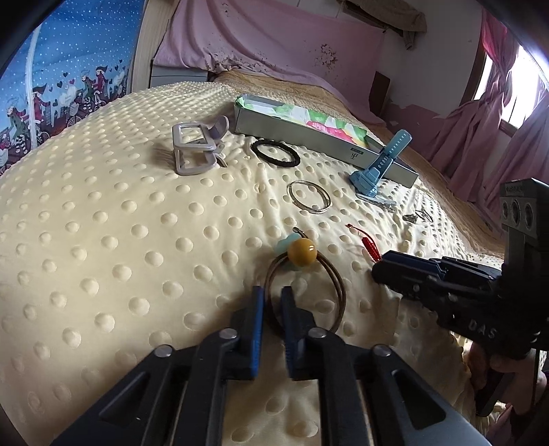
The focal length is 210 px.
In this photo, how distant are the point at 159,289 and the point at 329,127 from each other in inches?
20.50

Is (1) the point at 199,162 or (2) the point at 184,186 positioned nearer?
(2) the point at 184,186

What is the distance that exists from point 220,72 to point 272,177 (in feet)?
4.414

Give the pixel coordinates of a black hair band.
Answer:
[275,154]

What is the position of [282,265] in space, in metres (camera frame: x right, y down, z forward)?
(0.007, 0.017, 0.135)

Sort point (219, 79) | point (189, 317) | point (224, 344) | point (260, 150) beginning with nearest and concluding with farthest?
point (224, 344), point (189, 317), point (260, 150), point (219, 79)

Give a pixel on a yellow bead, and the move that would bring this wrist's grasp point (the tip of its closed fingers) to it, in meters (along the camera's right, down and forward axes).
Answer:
[302, 252], offset (0.019, -0.027, -0.006)

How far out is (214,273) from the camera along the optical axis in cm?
12.2

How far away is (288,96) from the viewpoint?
31.44 inches

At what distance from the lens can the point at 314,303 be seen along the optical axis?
0.393 ft

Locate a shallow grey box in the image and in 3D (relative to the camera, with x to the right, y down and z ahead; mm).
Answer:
(308, 137), at (52, -142, 267)

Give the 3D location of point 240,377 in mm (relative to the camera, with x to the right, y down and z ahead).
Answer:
(-11, 49, 62)

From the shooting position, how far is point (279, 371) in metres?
0.090

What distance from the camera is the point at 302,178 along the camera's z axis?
8.75 inches

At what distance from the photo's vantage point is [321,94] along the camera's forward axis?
1081mm

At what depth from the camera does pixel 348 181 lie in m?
0.256

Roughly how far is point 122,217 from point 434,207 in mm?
468

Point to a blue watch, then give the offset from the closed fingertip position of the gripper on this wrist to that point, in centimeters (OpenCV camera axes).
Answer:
(373,168), offset (13.1, -12.5, 10.6)

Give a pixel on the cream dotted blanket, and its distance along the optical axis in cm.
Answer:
[102,223], 10.3 cm

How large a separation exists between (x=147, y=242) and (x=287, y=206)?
0.388ft

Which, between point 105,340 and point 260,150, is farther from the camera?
point 260,150

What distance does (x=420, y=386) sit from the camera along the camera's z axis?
4.2cm
